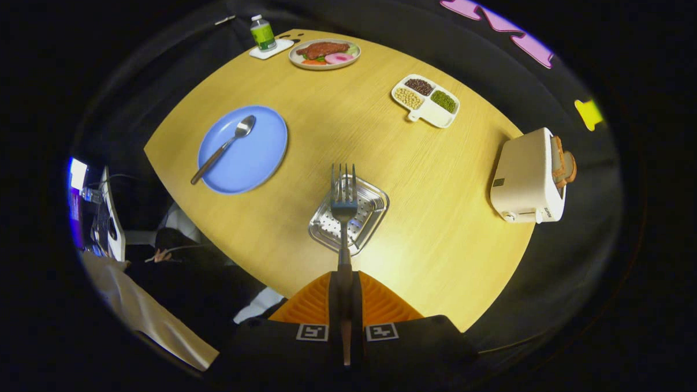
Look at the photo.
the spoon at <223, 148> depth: 306 millimetres.
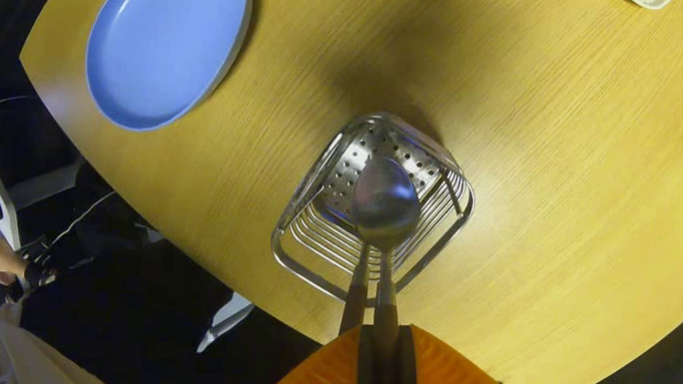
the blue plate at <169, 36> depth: 236 millimetres.
